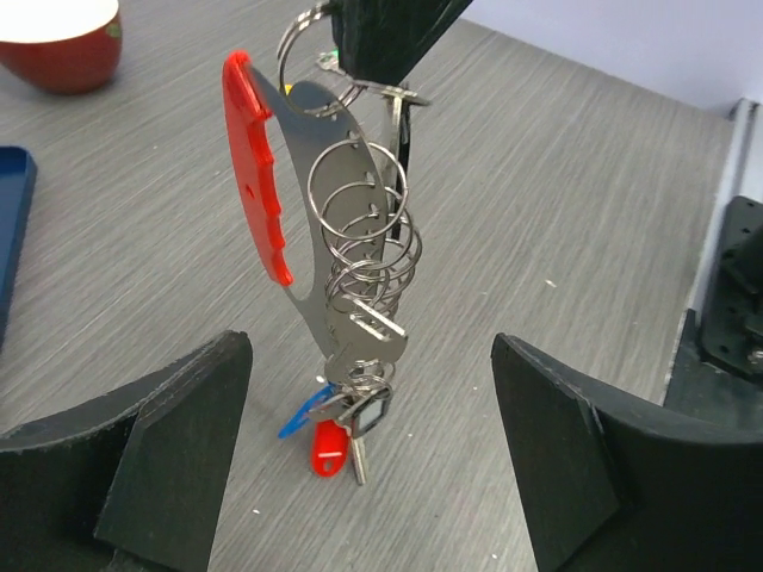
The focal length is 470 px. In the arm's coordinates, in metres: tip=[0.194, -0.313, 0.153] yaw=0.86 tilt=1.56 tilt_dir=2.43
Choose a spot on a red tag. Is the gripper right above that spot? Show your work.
Red tag: at (332, 437)
Going straight down, the gripper lands at: (369, 364)
Error right in the picture ≈ -0.013 m
Error up in the picture ≈ 0.014 m, ignoring height (the point only appears below the landing spot because of the viewpoint)
Picture right, in the arm's axes = (cos(yaw), sin(yaw)) = (cos(0.86), sin(0.86)) = (0.652, 0.758)
Picture up, in the arm's axes = (-sin(yaw), cos(yaw)) = (-0.758, 0.652)
Move = error right × picture right + error up × picture up = -0.013 × (0.652, 0.758) + 0.014 × (-0.758, 0.652) = (-0.019, -0.001) m
Goal = tip + move = (0.194, -0.313) + (-0.019, -0.001) = (0.175, -0.314) m
Distance to move = √((-0.019)² + (-0.001)²) = 0.019 m
Lined up (within 0.02 m)? 0.019 < 0.02, so yes
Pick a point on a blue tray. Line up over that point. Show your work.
Blue tray: at (17, 163)
Going straight down, the gripper lands at: (369, 364)
Error right in the picture ≈ -0.272 m
Error up in the picture ≈ 0.227 m
Picture right, in the arm's axes = (cos(yaw), sin(yaw)) = (cos(0.86), sin(0.86)) = (0.652, 0.758)
Picture up, in the arm's axes = (-sin(yaw), cos(yaw)) = (-0.758, 0.652)
Move = error right × picture right + error up × picture up = -0.272 × (0.652, 0.758) + 0.227 × (-0.758, 0.652) = (-0.349, -0.058) m
Goal = tip + move = (0.194, -0.313) + (-0.349, -0.058) = (-0.155, -0.371) m
Distance to move = √((-0.349)² + (-0.058)²) = 0.354 m
Lined up already (within 0.02 m)? 0.354 ≥ 0.02, so no
